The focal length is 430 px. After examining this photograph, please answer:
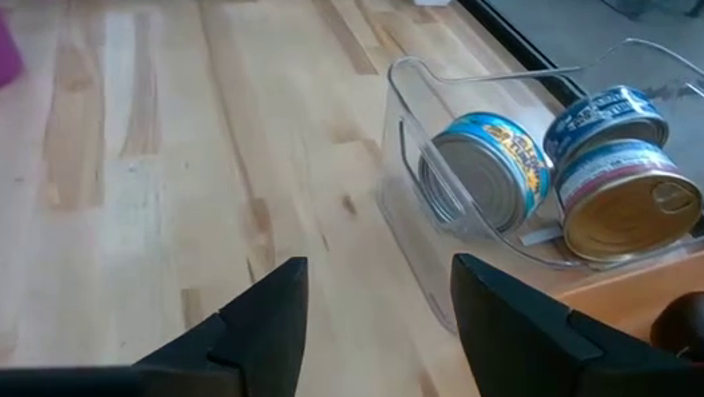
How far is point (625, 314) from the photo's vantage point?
0.28 meters

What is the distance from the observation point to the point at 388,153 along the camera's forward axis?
1.230 ft

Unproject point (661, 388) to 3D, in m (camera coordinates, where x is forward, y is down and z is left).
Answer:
(0.046, 0.020, -0.033)

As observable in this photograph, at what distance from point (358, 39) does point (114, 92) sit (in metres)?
0.27

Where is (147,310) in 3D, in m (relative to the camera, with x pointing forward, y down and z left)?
(0.257, 0.067, 0.123)

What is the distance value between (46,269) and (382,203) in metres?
0.23

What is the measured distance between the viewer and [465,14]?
1.935ft

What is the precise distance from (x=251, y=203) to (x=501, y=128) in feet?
0.60

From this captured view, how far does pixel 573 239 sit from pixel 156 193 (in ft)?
1.00

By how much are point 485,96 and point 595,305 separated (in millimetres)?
273

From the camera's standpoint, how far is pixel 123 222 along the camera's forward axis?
29.6 cm

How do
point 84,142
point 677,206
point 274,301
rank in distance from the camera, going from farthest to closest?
point 84,142, point 677,206, point 274,301

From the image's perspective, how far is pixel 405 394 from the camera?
0.808ft

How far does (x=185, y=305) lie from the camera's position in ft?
0.86

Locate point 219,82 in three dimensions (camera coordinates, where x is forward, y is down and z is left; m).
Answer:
(0.415, -0.111, 0.126)

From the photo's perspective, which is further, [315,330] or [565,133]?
[565,133]

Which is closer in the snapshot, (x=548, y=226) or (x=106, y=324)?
(x=106, y=324)

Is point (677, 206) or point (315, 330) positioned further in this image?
point (677, 206)

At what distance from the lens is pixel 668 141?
0.35 meters

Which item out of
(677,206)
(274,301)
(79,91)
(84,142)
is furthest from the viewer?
(79,91)

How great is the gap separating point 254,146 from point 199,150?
0.04 meters

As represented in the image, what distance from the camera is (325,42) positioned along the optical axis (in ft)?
1.61

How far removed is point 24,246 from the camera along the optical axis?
273 mm
